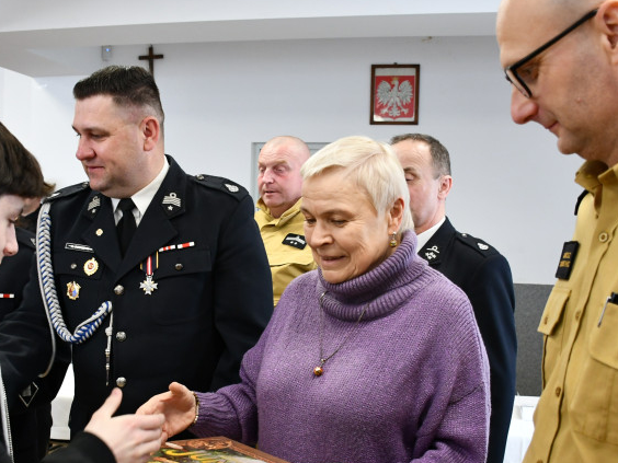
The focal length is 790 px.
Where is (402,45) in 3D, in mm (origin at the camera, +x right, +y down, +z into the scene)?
(751, -1502, 6633)

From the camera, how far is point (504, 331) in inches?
95.2

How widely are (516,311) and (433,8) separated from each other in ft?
7.99

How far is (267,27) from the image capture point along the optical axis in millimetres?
5892

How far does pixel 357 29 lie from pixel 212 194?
3.99 meters

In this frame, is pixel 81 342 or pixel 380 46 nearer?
pixel 81 342

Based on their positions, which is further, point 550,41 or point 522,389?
point 522,389

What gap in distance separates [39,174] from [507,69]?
733 millimetres

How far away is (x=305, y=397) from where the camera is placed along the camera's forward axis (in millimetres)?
1565

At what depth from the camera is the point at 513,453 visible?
3677 millimetres

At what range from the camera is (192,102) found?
6.96 m

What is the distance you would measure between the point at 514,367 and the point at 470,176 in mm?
4158

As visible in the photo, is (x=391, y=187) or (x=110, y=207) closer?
(x=391, y=187)

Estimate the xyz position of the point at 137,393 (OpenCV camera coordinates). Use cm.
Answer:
(-44, 42, 199)

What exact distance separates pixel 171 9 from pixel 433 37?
2.12 m

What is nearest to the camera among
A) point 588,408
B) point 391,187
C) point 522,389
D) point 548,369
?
point 588,408

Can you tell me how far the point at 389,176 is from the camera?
1626 mm

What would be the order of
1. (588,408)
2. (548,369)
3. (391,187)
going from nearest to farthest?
(588,408)
(548,369)
(391,187)

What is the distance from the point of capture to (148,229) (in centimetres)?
208

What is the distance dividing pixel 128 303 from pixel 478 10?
164 inches

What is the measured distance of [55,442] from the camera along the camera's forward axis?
16.4 feet

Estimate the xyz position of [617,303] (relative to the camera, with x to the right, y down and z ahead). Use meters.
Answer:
(0.41, 0.10, 1.10)

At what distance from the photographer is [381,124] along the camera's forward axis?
6.62 meters
